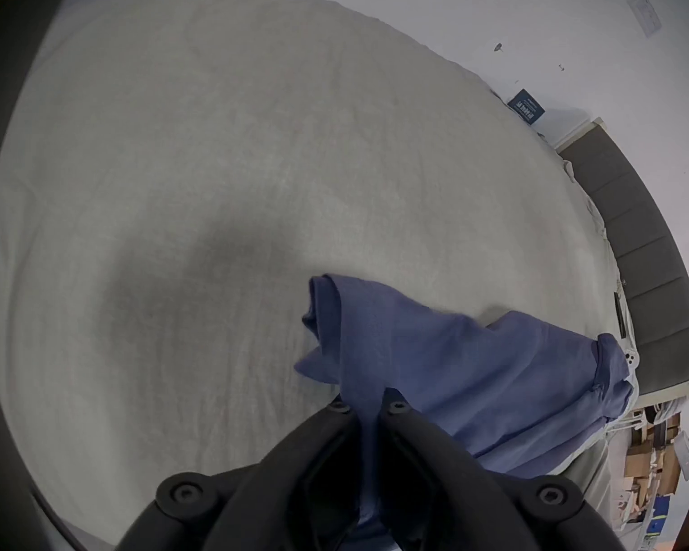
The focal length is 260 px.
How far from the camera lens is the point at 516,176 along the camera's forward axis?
0.36m

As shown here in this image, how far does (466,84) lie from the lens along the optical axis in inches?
20.60

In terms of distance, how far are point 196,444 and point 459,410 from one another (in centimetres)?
15.6

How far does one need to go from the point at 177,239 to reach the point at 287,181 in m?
0.08

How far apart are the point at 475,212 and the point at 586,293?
14.66 inches

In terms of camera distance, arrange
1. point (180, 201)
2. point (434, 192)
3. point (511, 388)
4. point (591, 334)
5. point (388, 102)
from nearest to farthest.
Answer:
point (180, 201)
point (511, 388)
point (434, 192)
point (388, 102)
point (591, 334)

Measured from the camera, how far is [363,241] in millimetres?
165

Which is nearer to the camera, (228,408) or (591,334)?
(228,408)

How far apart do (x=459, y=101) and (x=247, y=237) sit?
489mm

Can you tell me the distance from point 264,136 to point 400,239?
0.12 m

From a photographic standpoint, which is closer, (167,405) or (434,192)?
(167,405)

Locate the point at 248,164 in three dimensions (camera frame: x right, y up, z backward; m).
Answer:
(-0.063, 0.071, -0.148)

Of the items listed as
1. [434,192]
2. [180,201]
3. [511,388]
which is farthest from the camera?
[434,192]

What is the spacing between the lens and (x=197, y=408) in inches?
3.71

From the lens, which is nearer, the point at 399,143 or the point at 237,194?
the point at 237,194

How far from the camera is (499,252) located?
24.0cm

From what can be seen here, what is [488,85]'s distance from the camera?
745mm

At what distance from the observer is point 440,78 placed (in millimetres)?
418

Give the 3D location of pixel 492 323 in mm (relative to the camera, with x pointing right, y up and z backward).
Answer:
(128, -42, -194)

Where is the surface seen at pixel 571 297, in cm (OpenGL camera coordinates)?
(36.9, -3.6, -30.6)

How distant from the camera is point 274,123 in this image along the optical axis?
169mm

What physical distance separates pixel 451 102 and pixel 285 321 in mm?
460

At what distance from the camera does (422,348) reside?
0.14 metres
